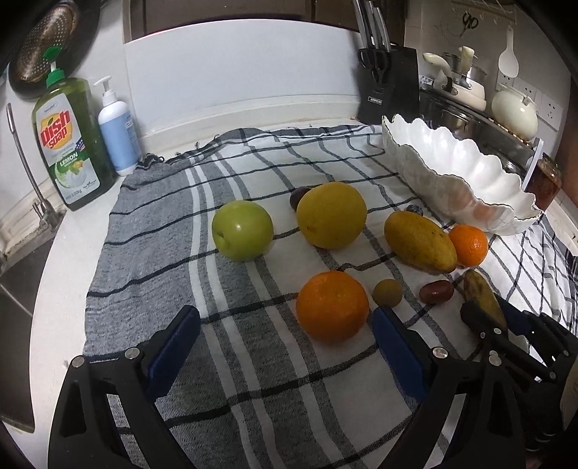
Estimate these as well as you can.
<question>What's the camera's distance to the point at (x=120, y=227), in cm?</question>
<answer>20.7 cm.</answer>
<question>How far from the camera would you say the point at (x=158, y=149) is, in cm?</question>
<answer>35.4 cm.</answer>
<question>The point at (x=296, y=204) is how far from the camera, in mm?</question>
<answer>216 mm.</answer>
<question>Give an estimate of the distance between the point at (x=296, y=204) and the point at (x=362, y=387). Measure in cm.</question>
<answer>17.0 cm.</answer>
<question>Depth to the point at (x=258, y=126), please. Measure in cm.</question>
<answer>41.8 cm.</answer>
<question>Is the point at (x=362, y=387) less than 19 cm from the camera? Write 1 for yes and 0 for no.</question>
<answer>1</answer>
